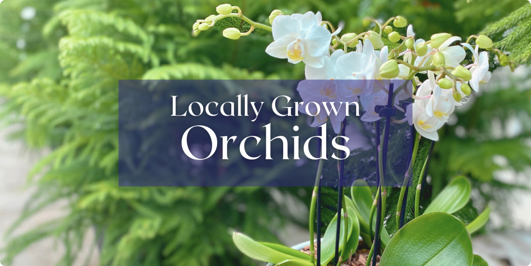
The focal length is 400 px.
Tell me the distance from the viewpoint to the dark support stake at pixel (410, 181). (in cm)
45cm
Tell me the distance from the viewpoint to the glossy green leaf at pixel (259, 250). (in cm)
42cm
Tell me the distance from the viewpoint to the white orchid flower at pixel (300, 39). (in cm)
36cm
Tell me the distance from the viewpoint to the orchid stem at pixel (406, 180). (in cm)
41cm
Tell me the distance from the viewpoint to pixel (300, 40). (in cm)
36cm
Tell me the distance from the viewpoint to pixel (361, 57). (in cm)
36cm
Is the camera more than 62cm away from pixel (312, 50)? (yes/no)
no
